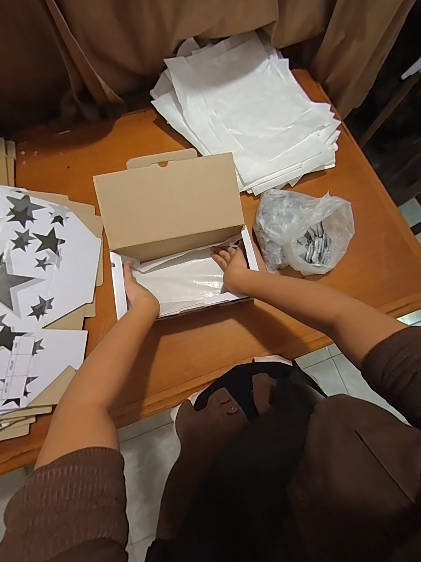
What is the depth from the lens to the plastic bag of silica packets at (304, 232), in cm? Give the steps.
Opposite edges: (254, 231), (355, 231)
Actual size across the view ~ 22.7 cm
Apparent size = 355 - 254 = 101 px
Focal length ~ 230 px
Depth = focal length * actual size / apparent size = 230 * 22.7 / 101 = 51.7 cm
